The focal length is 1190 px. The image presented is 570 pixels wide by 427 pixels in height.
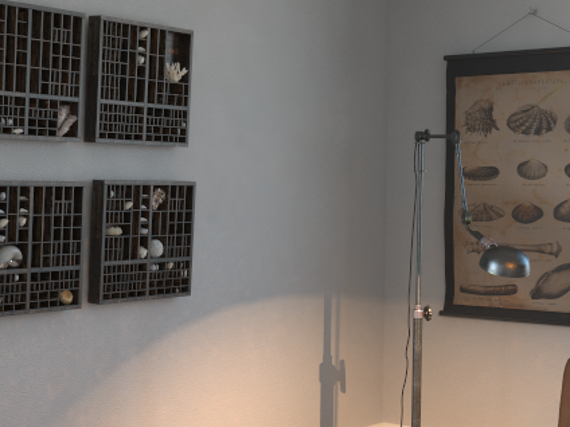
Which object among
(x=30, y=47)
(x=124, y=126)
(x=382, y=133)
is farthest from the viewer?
(x=382, y=133)

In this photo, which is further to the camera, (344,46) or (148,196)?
(344,46)

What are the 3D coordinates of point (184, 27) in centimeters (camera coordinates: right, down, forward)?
(-36, -67, 433)

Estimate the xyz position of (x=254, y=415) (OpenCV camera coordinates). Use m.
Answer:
(-0.12, 0.80, 4.72)

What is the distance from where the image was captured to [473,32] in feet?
17.1

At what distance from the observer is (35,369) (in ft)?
12.4

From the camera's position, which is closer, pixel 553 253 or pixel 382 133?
pixel 553 253

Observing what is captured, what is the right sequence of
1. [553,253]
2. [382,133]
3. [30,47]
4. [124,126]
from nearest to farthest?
[30,47]
[124,126]
[553,253]
[382,133]

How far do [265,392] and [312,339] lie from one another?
1.24 feet

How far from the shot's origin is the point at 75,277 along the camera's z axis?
3.84 m

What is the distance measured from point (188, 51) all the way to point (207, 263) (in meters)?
0.80

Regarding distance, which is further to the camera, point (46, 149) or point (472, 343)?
point (472, 343)

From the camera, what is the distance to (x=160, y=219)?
4.13 metres

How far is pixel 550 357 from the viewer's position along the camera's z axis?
16.5 ft

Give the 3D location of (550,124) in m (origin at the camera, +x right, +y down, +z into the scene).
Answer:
(1.08, -0.36, 4.98)

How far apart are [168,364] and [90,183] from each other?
77 cm

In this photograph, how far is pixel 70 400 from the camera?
12.8ft

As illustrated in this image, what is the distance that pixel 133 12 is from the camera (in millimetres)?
4109

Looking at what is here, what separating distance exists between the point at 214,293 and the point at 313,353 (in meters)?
0.73

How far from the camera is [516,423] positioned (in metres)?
5.11

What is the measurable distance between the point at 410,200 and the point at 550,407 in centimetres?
109

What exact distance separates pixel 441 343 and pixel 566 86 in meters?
1.24

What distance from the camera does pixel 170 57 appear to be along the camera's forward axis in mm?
4233
